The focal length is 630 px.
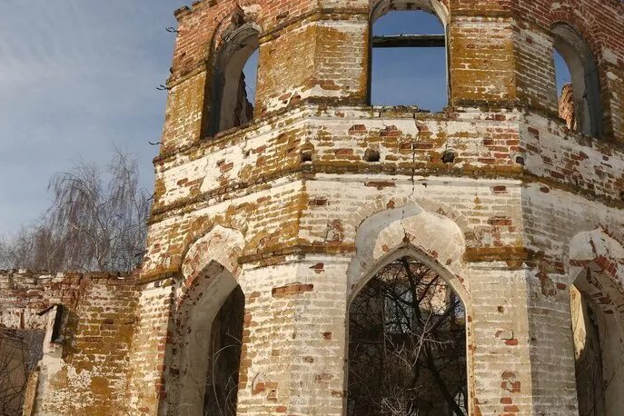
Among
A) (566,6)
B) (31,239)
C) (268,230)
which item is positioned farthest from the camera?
(31,239)

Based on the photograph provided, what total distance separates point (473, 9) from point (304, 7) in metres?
2.12

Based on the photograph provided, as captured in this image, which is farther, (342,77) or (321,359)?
(342,77)

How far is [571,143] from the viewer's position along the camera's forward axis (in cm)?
739

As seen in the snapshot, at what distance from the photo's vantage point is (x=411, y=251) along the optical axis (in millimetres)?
6676

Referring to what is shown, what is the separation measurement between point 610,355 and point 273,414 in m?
4.20

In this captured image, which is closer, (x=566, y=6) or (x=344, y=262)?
(x=344, y=262)

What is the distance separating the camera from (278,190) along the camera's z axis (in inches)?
284

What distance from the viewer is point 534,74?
751 cm

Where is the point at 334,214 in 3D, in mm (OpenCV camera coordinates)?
(258, 78, 6769)

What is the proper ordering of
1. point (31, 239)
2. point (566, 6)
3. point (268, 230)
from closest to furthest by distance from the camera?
point (268, 230) → point (566, 6) → point (31, 239)

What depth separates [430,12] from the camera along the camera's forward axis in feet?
27.6

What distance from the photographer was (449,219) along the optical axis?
6.64 metres

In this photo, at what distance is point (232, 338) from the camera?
8.96 meters

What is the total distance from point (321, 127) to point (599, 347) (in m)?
4.53

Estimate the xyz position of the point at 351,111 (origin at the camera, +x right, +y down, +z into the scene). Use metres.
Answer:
(0.48, -1.11, 7.30)

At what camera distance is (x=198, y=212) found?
8.09m

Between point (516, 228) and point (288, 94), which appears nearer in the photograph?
point (516, 228)

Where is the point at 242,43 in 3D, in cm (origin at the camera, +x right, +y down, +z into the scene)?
(-98, -239, 954)

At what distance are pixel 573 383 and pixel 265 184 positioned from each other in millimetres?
4018

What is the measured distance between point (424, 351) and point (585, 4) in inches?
217

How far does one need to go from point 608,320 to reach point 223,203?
4.93 metres

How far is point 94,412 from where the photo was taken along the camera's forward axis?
7811 millimetres
